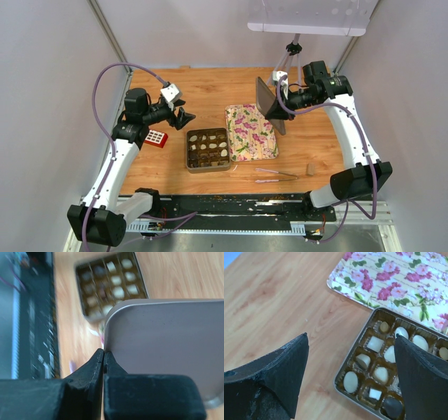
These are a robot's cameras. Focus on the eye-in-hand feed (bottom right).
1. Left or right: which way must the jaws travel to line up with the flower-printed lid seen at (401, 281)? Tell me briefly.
Right, judging by the image.
